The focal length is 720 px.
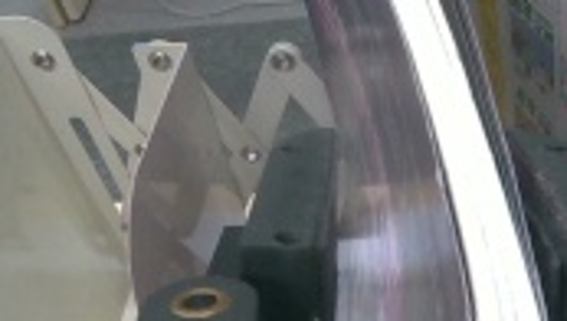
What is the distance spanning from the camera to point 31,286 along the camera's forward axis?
310 mm

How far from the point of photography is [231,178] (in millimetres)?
328

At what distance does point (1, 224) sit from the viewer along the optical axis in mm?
290

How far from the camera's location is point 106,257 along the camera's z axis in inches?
14.83

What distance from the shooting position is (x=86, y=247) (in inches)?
14.04

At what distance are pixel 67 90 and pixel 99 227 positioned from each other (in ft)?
0.294

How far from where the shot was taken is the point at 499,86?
221mm

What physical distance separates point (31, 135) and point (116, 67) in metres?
1.367

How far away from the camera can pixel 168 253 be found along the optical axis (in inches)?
10.25

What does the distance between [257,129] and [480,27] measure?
0.123 meters

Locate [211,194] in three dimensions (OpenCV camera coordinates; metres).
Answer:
(-0.029, 0.014, 0.303)

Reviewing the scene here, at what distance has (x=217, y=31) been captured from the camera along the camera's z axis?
1.673 meters

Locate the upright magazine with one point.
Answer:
(398, 237)

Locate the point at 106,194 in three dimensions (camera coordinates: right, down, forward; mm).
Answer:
(-85, 17, 359)

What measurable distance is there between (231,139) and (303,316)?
0.796 ft
